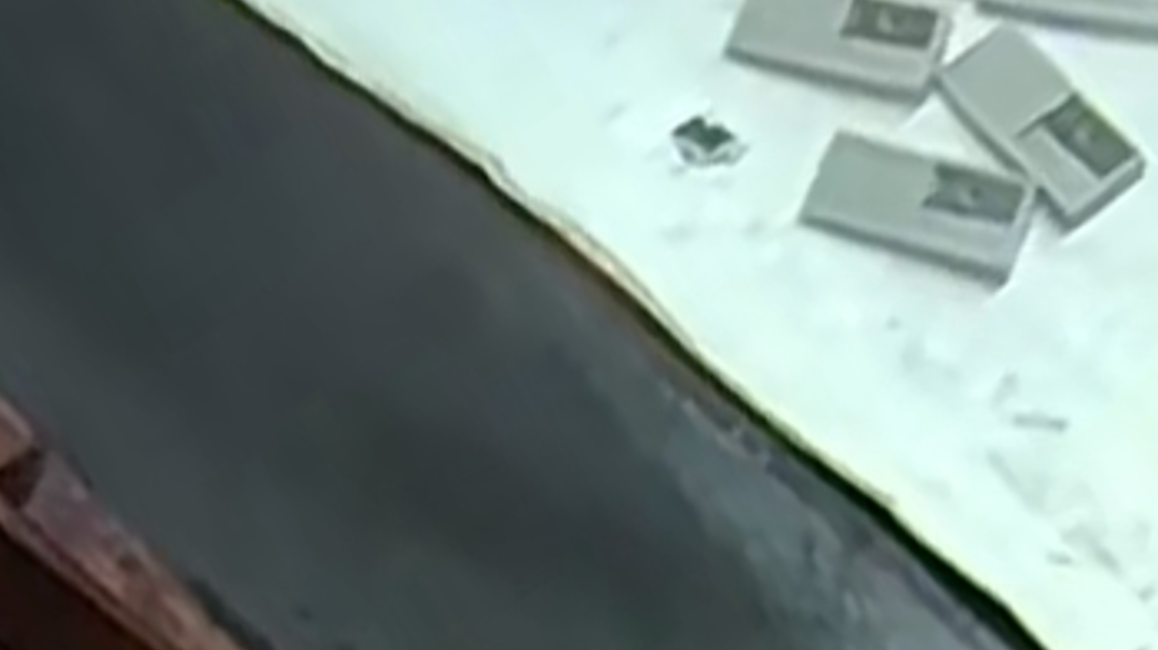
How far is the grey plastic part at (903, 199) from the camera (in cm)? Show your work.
Opposite edges: (817, 171), (1026, 237)
Physical size ≈ 2.8 cm
Size in pixels = sqrt((1026 - 817)^2 + (237 - 171)^2) = 219 px
Focal length ≈ 2370 px
Depth = focal length * physical size / size in pixels = 2370 * 2.8 / 219 = 30.3 cm
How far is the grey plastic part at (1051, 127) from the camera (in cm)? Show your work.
Opposite edges: (967, 48), (1112, 199)
Physical size ≈ 2.7 cm
Size in pixels = sqrt((1112 - 967)^2 + (199 - 48)^2) = 209 px
Depth = focal length * physical size / size in pixels = 2370 * 2.7 / 209 = 30.6 cm
